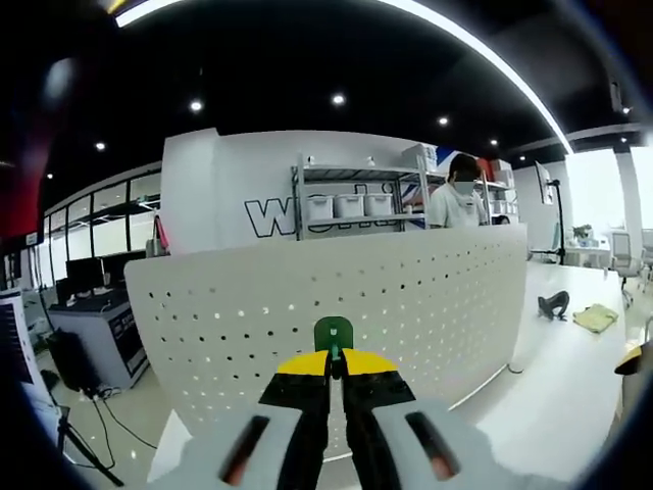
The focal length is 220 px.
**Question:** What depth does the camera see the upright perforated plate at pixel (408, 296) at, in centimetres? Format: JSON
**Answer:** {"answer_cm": 24.7}

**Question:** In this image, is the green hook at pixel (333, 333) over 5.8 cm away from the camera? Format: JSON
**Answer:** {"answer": true}

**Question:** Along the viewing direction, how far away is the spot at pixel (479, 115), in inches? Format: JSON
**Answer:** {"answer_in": 99.3}

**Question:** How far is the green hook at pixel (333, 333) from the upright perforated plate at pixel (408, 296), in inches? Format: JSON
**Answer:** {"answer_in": 6.0}

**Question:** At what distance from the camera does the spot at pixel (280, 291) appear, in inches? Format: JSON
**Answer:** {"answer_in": 8.1}

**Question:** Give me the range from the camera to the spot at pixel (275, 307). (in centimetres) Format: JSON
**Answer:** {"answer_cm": 20.5}

